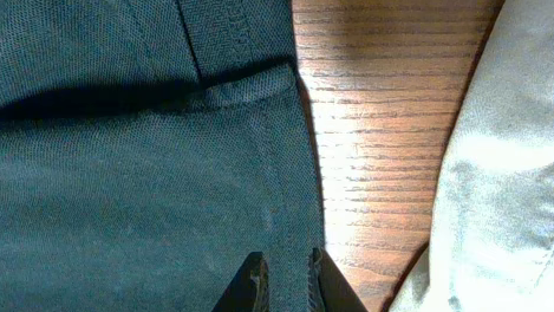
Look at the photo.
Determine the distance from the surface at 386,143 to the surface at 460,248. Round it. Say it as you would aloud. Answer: Two inches.
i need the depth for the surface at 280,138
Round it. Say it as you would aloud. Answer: Five inches.
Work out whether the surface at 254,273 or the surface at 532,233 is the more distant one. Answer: The surface at 532,233.
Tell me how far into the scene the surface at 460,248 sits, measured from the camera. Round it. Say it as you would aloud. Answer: Five inches.
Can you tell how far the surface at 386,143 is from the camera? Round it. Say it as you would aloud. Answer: Five inches.
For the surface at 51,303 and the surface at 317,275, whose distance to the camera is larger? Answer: The surface at 51,303.
